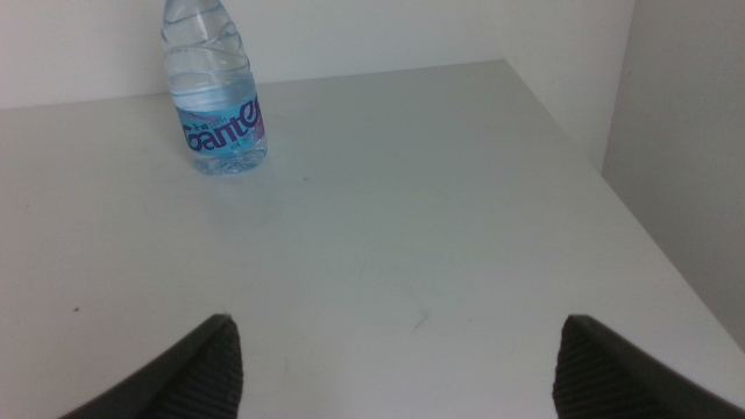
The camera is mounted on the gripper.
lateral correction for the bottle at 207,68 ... Left
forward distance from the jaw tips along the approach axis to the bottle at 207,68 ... 12.6 in
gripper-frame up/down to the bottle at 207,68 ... 1.4 in up
